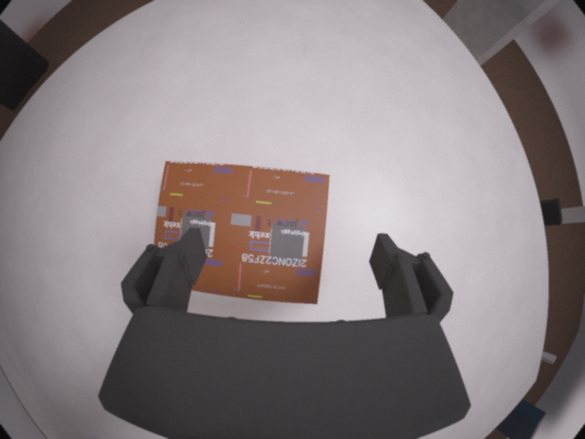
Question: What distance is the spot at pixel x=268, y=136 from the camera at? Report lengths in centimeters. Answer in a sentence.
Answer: I'd say 19.8 centimetres.

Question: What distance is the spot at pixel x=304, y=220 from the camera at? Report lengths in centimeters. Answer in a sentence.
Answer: I'd say 15.4 centimetres.

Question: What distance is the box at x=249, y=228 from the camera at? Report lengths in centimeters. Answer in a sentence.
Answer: I'd say 15.0 centimetres.

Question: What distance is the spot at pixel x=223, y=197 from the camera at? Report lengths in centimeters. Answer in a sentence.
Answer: I'd say 15.0 centimetres.

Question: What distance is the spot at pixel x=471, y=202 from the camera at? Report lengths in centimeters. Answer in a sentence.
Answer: I'd say 21.4 centimetres.

